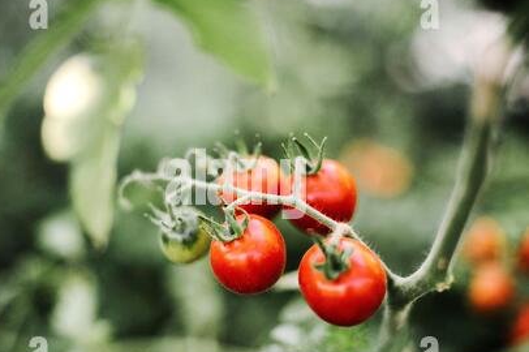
> What's the depth to the ripening tomato at pixel 345,287? (in inches) Tell me briefly.
Depth: 12.1 inches.
> Work out whether the surface at 356,266 or the green leaf at pixel 91,129 is the more distant one. Answer in a sentence.
The green leaf at pixel 91,129, it's more distant.
> From the green stem at pixel 456,204, how far is the ripening tomato at pixel 345,287? (in inches) Tell me briefly.
Close to 1.8 inches.
> i need the depth for the surface at 447,231
(in inches) Tell me briefly.
About 12.0 inches.
> Camera-to-unripe green tomato at pixel 185,243 range? (in inches) Answer in a sentence.
I'd estimate 13.4 inches.
> For this image, determine the depth of the green stem at pixel 456,204. (in inches) Tell me briefly.
11.9 inches, roughly.
